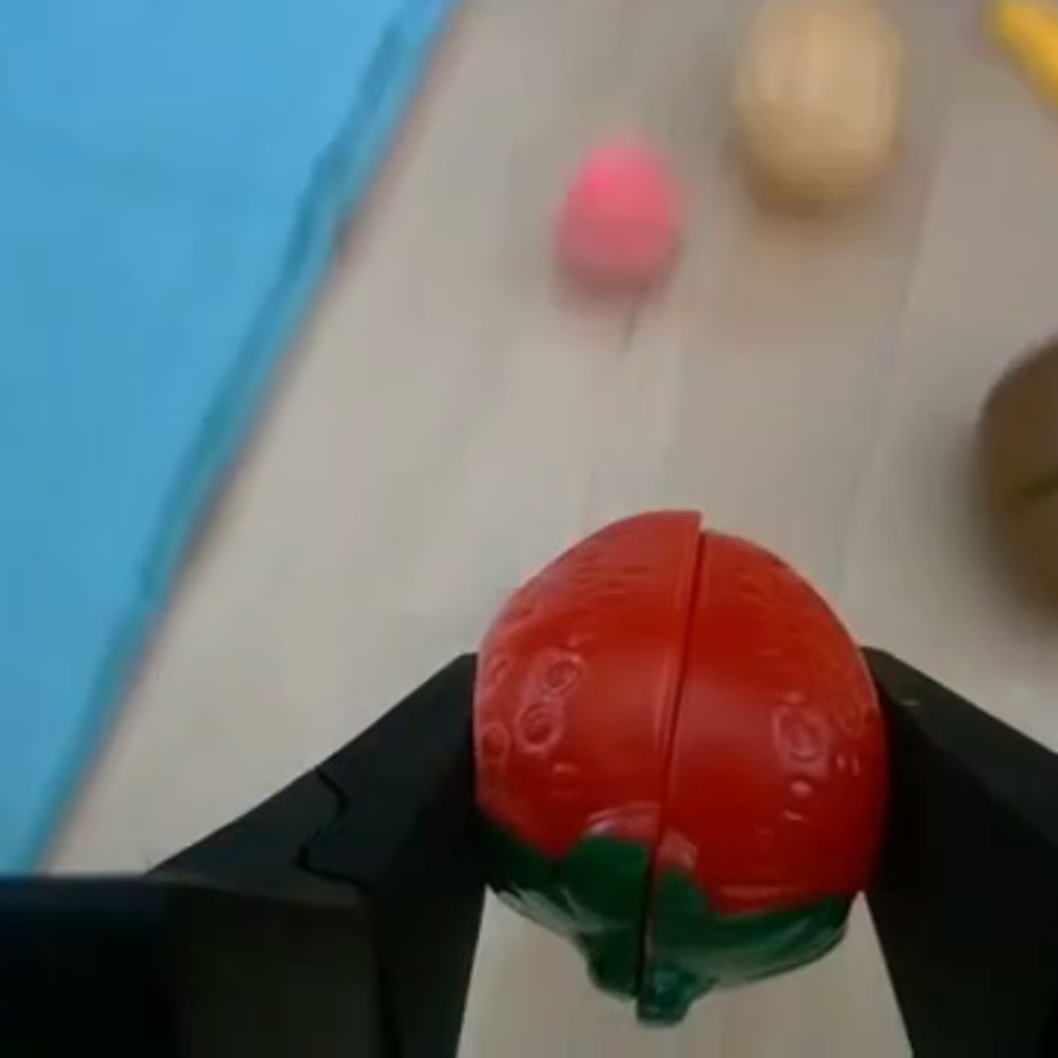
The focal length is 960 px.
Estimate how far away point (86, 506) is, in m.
0.217
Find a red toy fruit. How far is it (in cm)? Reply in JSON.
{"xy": [680, 739], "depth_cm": 7.6}
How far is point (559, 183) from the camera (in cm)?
25.6
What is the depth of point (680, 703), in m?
0.077
